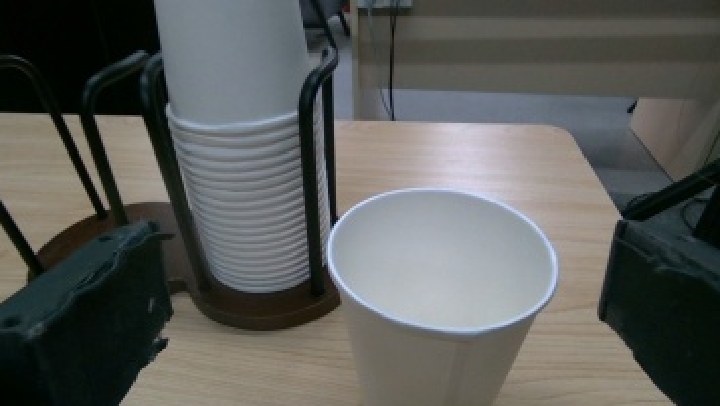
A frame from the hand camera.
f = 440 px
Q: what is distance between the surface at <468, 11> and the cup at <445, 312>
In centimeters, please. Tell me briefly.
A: About 136.5 centimeters.
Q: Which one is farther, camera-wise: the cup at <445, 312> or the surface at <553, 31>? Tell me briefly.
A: the surface at <553, 31>
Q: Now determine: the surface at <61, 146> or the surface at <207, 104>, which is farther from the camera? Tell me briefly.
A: That's the surface at <61, 146>.
